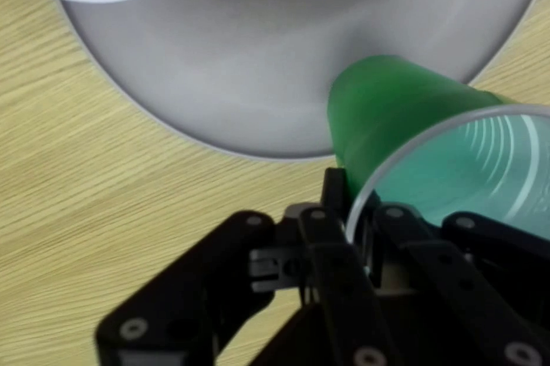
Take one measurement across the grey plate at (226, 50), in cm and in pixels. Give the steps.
Actual size ≈ 24.7 cm
Edges: (88, 51), (497, 51)
Size in the image = 497 - 88 = 409 px
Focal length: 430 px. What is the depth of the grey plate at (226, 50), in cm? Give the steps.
Depth = focal length × actual size / size in the image = 430 × 24.7 / 409 = 26.0 cm
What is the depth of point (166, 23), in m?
0.256
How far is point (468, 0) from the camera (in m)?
0.245
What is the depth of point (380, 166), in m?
0.135
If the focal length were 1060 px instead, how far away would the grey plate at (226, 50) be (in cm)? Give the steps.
Depth = focal length × actual size / size in the image = 1060 × 24.7 / 409 = 64.0 cm
